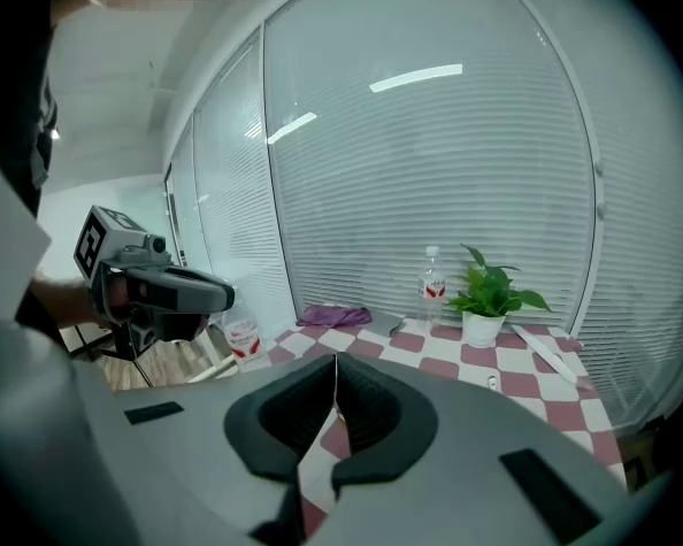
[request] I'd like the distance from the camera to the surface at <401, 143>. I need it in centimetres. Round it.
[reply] 41
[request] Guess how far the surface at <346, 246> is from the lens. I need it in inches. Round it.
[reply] 24
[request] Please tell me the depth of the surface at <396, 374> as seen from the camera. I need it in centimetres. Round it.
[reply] 8
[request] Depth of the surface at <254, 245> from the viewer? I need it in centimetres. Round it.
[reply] 89
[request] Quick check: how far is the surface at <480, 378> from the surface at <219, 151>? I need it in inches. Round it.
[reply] 63
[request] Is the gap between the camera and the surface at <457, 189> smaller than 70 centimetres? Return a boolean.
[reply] True
